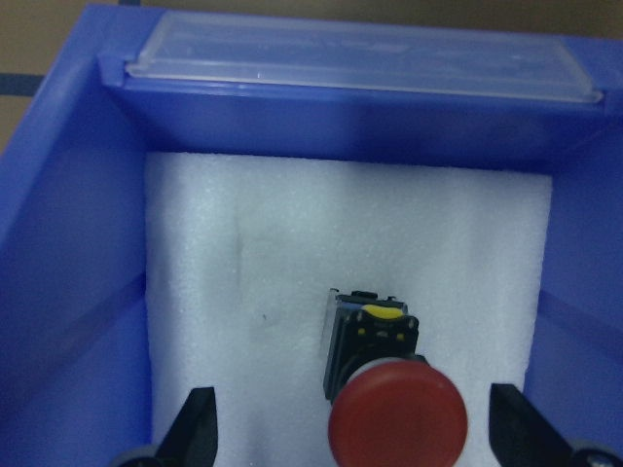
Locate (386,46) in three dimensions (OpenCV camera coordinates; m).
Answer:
(0.026, -0.067, 0.160)

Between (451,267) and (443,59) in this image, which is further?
(451,267)

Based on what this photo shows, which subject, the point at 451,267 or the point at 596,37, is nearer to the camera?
the point at 451,267

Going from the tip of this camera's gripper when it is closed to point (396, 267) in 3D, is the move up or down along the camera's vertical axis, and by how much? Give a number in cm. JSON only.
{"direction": "up", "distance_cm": 4.4}

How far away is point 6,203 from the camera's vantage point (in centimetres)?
10.7

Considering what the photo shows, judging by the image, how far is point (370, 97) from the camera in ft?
0.491

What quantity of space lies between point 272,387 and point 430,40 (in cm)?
15.6

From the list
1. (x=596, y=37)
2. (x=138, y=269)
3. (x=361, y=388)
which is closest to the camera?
(x=361, y=388)

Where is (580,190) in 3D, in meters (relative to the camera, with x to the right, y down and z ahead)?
(0.104, -0.018, 0.175)

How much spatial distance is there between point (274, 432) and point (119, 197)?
0.400 feet

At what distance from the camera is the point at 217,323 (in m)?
0.195

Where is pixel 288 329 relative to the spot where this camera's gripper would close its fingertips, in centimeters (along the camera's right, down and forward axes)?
(-2.4, -1.6, 3.7)

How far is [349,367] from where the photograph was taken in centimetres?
15.2

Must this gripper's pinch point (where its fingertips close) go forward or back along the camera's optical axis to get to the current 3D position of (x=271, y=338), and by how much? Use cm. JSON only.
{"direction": "forward", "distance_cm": 3.7}

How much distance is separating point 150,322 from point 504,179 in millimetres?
163

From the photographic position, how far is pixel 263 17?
0.546ft

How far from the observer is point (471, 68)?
0.154m

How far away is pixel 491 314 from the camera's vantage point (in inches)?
7.85

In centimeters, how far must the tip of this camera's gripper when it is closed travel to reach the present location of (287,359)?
4.5

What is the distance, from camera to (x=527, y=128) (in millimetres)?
165

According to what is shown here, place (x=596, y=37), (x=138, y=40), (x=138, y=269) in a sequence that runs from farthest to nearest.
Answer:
1. (x=596, y=37)
2. (x=138, y=269)
3. (x=138, y=40)

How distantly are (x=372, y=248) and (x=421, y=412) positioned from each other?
0.276ft

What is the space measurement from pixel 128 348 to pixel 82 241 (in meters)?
0.060

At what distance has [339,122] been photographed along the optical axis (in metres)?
0.163

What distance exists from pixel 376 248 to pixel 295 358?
60mm

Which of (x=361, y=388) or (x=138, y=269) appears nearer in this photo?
(x=361, y=388)

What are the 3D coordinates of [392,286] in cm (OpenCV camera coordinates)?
(3.4, 2.2, 19.6)
